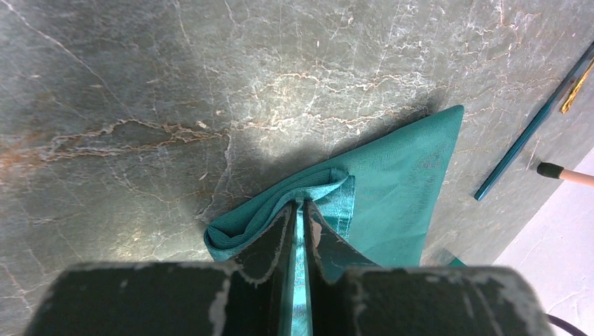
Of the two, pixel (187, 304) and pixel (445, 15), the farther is pixel (445, 15).
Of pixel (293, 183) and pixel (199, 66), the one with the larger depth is pixel (293, 183).
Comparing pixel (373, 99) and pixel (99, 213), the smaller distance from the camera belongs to pixel (99, 213).
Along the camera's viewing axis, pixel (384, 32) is 5.0 inches out.
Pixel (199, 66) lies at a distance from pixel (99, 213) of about 2.3 inches.
